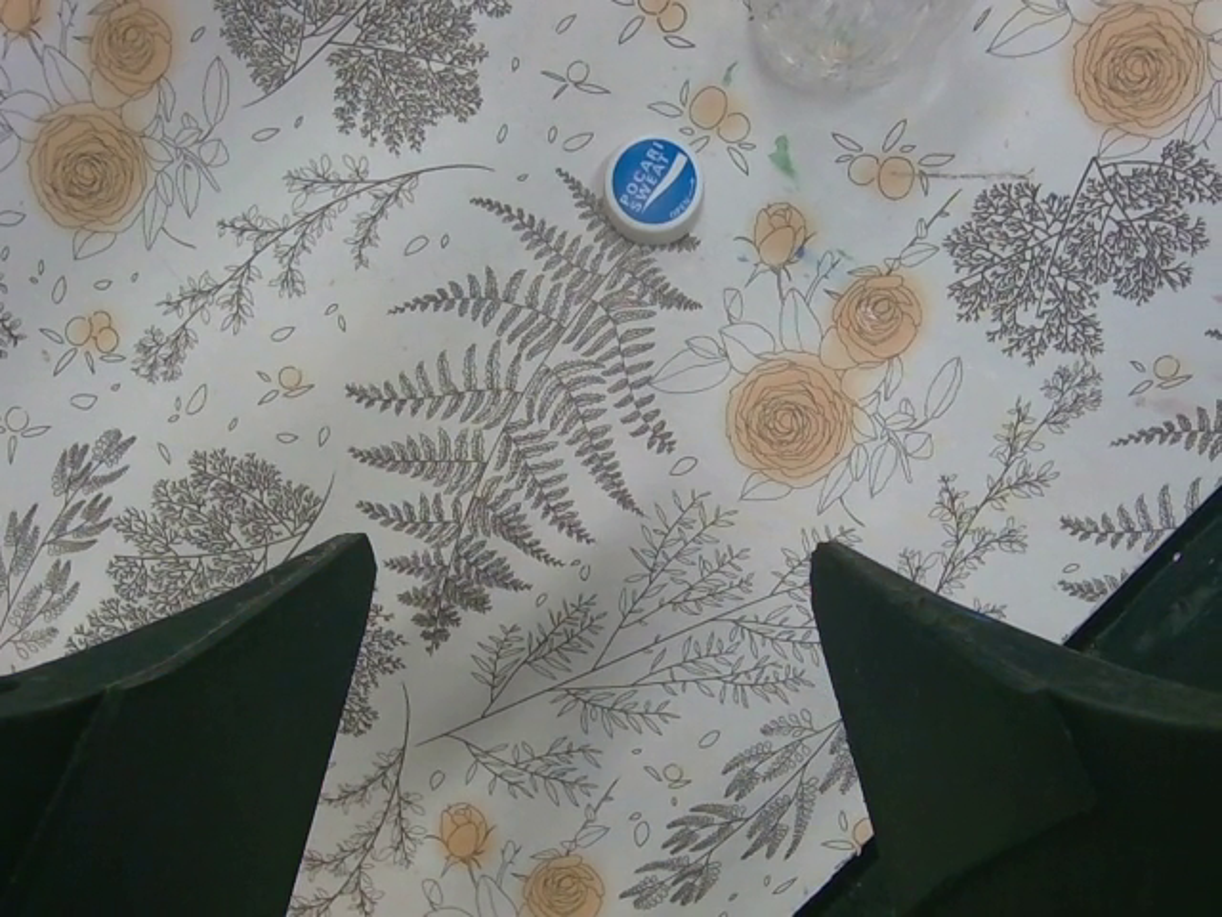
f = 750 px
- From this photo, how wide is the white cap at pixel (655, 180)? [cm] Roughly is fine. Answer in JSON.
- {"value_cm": 3}
